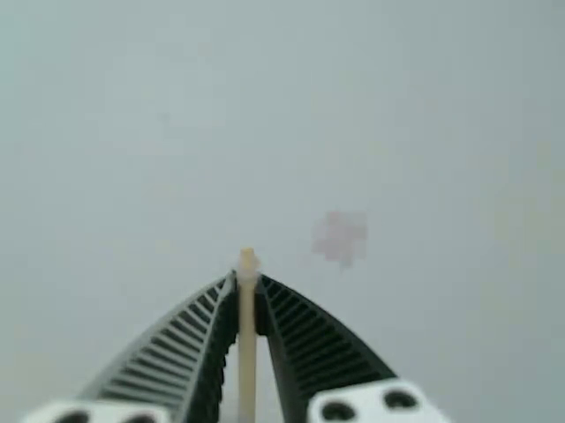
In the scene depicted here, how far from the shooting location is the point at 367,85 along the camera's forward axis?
0.331 metres

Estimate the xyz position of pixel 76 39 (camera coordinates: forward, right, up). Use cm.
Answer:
(29.3, -14.4, 12.3)

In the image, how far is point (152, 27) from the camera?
306 millimetres

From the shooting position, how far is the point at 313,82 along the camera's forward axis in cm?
32.7

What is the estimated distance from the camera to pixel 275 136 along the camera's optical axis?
32.7 cm

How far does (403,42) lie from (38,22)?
0.912ft

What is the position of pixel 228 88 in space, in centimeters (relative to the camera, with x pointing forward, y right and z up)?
(32.3, -3.7, 9.6)

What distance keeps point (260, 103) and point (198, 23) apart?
7.8 centimetres

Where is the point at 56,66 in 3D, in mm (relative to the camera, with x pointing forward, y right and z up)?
(293, -159, 103)

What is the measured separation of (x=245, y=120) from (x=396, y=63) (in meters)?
0.134

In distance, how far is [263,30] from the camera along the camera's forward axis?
0.324 metres

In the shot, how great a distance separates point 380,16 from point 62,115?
10.32 inches

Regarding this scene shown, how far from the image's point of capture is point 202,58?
319mm

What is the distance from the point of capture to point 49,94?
29.6cm

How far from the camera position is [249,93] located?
1.062ft

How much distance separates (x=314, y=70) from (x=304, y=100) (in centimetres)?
2.5

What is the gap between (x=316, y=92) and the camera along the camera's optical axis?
32.8cm

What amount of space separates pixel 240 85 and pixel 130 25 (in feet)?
0.300
